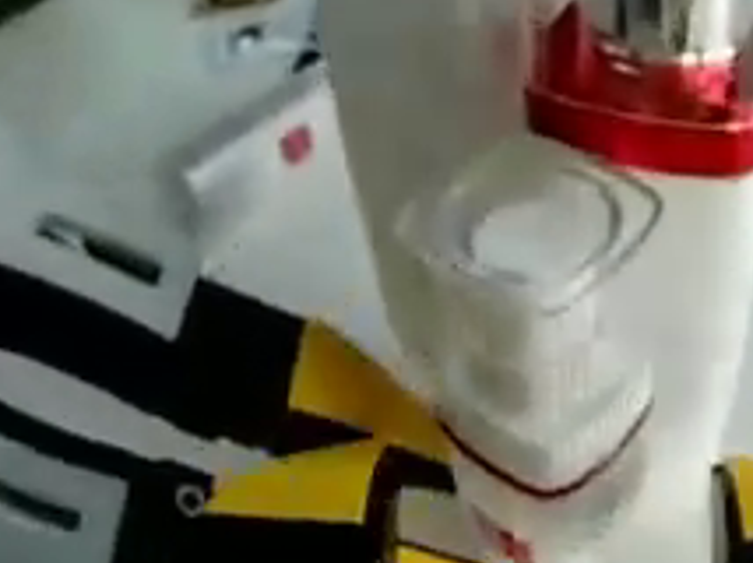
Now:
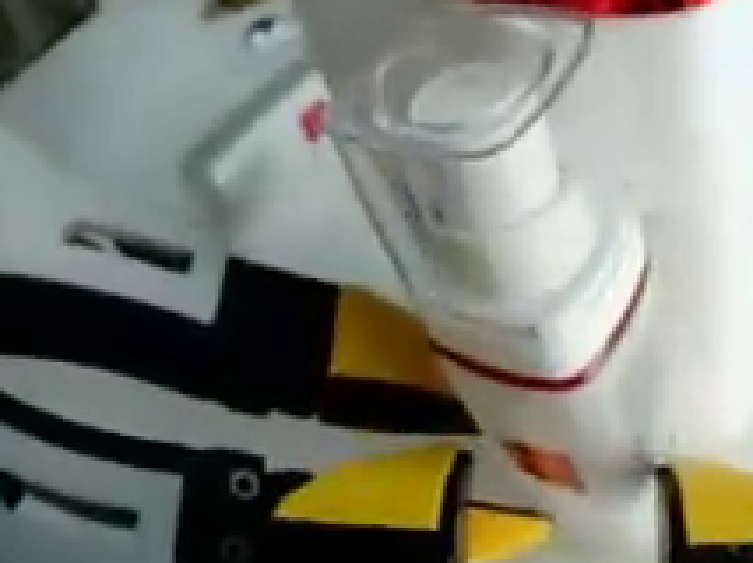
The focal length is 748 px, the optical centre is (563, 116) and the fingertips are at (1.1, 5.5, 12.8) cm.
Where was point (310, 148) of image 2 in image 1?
[289, 170]
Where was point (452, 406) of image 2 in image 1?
[421, 462]
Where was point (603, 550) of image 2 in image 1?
out of view
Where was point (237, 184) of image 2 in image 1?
[212, 196]
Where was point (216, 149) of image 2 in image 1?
[195, 156]
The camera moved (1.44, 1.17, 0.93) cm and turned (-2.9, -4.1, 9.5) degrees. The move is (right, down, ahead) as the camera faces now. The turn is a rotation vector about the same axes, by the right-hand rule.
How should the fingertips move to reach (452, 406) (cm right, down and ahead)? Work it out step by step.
Same point in image 1: (421, 462)
Lens distortion: large, but it has little effect on this depth
Corrected for the turn = (421, 462) rotated by (2.9, 4.1, -9.5) degrees = (532, 428)
Disparity in x = 532 - 452 = 80 px
Pixels from centre = 532 - 563 = -31 px
Depth = (focal length * move right - pixels from centre * move ahead) / disparity = (748 * 1.44 - (-31) * 0.93) / 80 = (1077.12 - (-28.83)) / 80 = 1105.95 / 80 = 13.8 cm
Right of the camera ~ -2.2 cm
Down from the camera ~ 5.7 cm
Offset = (right, down, depth) - fingertips = (-2.2, 5.7, 13.8) - (1.1, 5.5, 12.8) = (-3.3, 0.2, 1.0) cm
Would closing now pinch that exact spot? maybe
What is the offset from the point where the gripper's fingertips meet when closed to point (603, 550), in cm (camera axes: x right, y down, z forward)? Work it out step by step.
Same point in image 1: out of view, so can't triangulate
Estimated depth ~ 14.4 cm
Right of the camera ~ 0.9 cm
Down from the camera ~ 9.5 cm
Offset = (right, down, depth) - fingertips = (0.9, 9.5, 14.4) - (1.1, 5.5, 12.8) = (-0.2, 4.0, 1.6) cm
Would closing now pinch that exact spot? no
